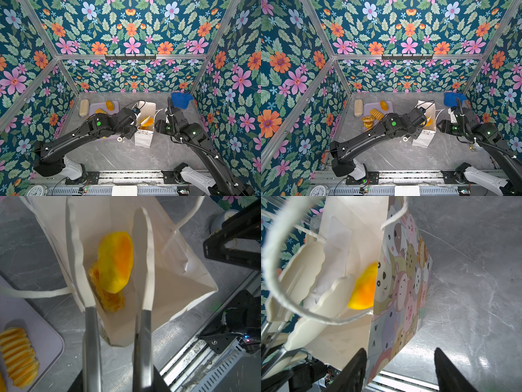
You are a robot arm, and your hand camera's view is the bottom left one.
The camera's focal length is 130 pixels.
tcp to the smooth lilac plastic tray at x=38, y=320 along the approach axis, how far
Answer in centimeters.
24.1 cm
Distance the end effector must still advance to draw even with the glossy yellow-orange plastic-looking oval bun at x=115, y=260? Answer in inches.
3.9 in
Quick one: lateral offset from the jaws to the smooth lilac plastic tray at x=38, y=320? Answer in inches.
8.9 in left
